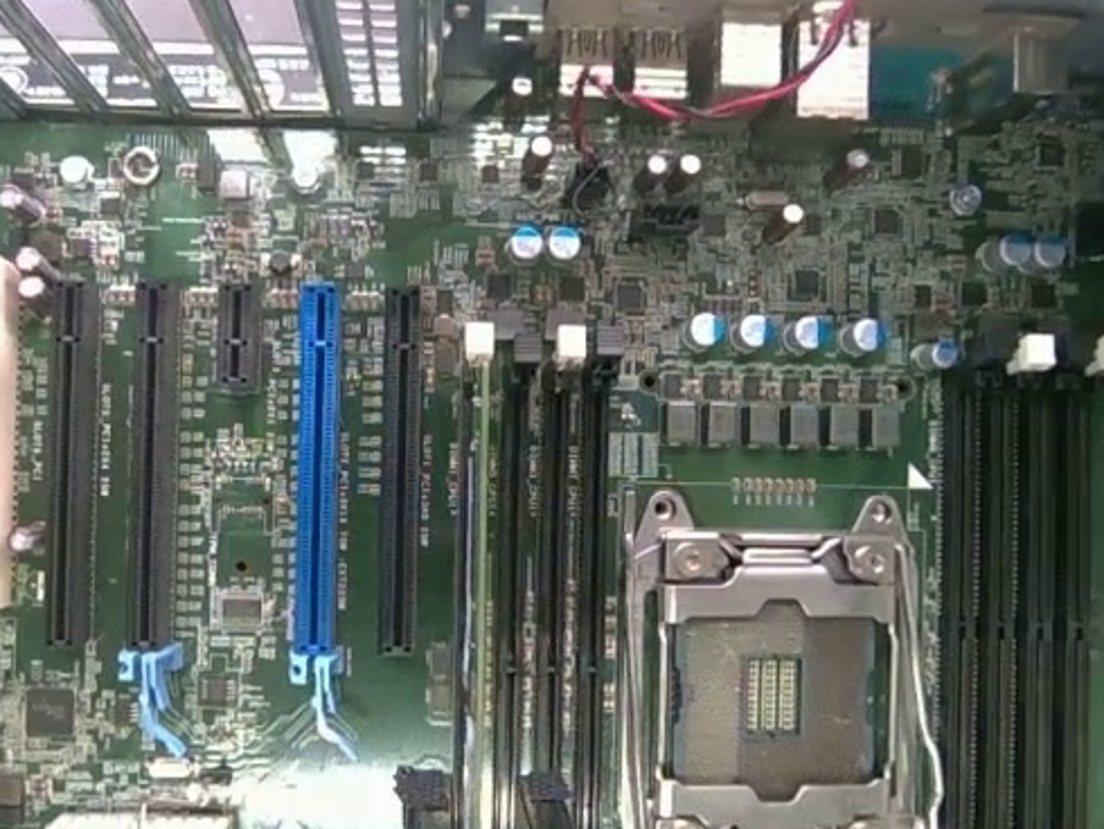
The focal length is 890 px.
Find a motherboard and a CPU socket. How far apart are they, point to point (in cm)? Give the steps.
Motherboard: pixel (483, 453), depth ≈ 22.2 cm
CPU socket: pixel (773, 735), depth ≈ 22.6 cm
Gap across the image ≈ 10.4 cm
Depth gap = 22.6 - 22.2 = 0.4 cm
Total distance = √(gap across the image² + depth gap²) = √(10.4² + 0.4²) = 10.4 cm
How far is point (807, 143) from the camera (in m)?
0.219
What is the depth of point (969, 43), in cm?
21.4
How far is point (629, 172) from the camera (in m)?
0.229
